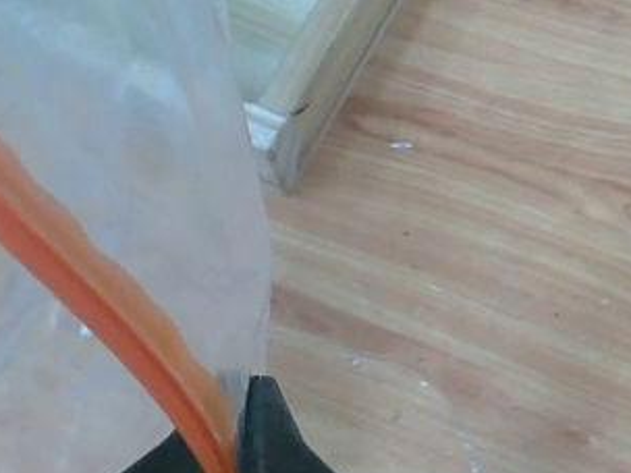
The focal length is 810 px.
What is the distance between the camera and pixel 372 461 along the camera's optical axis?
0.327 metres

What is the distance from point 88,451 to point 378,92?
0.673 ft

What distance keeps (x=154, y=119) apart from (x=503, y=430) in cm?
20.5

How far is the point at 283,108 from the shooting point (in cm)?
31.7

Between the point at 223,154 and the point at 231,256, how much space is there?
0.048m

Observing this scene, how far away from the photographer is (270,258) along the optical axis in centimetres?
35.6

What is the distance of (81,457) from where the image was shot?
1.112 ft

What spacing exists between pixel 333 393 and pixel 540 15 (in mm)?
194

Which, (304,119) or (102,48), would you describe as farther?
(102,48)

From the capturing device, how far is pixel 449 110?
0.368m

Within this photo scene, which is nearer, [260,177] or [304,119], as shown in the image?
[304,119]

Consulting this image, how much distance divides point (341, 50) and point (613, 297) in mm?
151

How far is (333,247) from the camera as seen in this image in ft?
1.164

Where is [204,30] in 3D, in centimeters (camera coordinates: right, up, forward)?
(-5.3, 9.7, 38.8)

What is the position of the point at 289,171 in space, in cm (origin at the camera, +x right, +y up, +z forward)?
(-1.1, 2.7, 34.8)

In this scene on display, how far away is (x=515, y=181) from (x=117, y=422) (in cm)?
20.2

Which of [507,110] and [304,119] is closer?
[304,119]

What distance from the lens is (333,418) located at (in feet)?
1.095

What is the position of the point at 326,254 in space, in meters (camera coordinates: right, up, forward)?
(0.005, -0.008, 0.354)

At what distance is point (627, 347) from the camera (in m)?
0.331

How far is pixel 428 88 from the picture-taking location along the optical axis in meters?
0.372
